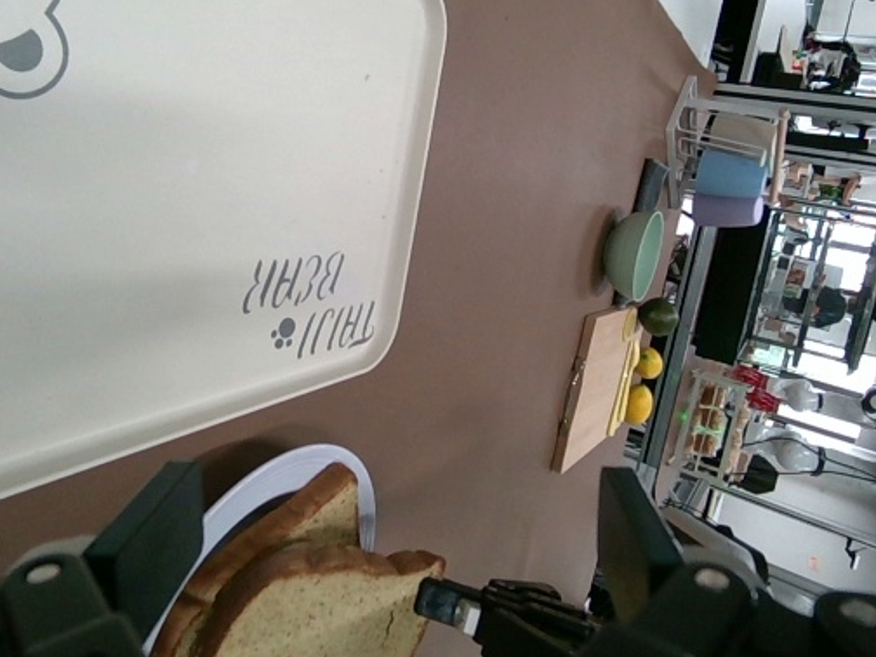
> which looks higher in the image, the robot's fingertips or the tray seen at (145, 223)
the tray seen at (145, 223)
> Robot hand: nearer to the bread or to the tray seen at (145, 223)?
tray
